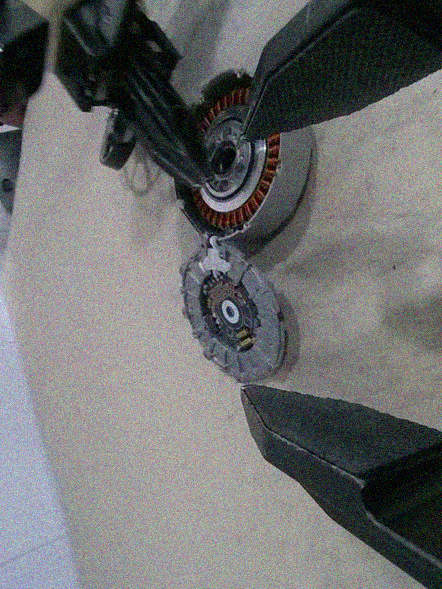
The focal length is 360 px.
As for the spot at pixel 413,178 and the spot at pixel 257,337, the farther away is the spot at pixel 257,337.
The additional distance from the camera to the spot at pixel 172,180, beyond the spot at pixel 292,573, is 80 mm.
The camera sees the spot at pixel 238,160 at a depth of 202 mm.
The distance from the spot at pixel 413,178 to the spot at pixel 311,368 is 107 mm.
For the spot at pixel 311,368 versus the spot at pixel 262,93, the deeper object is the spot at pixel 311,368.
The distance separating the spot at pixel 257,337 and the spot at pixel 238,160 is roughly 100 mm.
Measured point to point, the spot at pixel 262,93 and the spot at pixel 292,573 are 254 mm apart.
